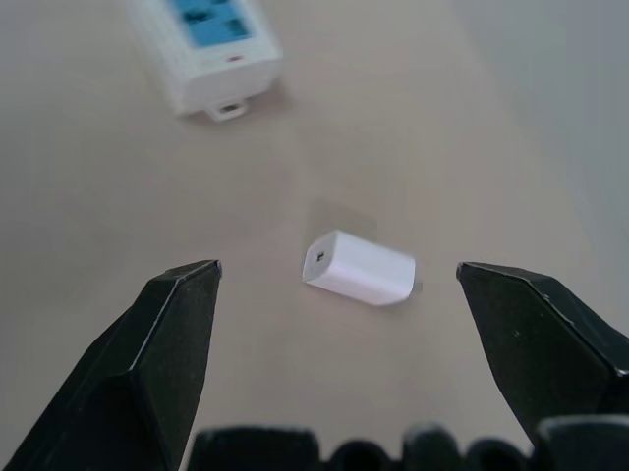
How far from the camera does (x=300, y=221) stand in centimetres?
21.9

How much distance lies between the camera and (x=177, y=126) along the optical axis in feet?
0.663

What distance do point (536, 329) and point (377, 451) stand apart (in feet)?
0.134

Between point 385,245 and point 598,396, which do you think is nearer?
point 598,396

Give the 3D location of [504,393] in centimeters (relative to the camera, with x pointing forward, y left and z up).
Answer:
(8.2, -4.2, -3.4)

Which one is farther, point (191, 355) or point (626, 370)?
point (191, 355)

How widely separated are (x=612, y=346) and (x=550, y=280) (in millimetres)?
17

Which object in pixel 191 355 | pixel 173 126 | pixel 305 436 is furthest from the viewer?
pixel 173 126

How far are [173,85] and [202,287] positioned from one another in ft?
0.454

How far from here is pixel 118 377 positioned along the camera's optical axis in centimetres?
5.7

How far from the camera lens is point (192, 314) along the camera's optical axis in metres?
0.081

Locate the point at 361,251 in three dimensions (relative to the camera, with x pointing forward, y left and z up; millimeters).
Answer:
(193, -26, -8)

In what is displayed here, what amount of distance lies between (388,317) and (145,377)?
172 millimetres

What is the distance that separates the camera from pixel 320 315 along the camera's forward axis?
0.672 ft

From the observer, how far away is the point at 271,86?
23.7cm

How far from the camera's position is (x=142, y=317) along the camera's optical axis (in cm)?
6.6

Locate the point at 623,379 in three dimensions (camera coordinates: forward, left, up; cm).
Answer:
(5.6, -4.6, -2.1)

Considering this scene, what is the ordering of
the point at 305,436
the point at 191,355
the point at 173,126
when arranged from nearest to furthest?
the point at 305,436 < the point at 191,355 < the point at 173,126

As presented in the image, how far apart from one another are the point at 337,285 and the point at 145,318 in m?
0.138

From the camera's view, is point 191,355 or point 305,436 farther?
point 191,355

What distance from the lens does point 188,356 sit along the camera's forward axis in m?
0.076

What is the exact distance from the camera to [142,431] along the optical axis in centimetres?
6.2
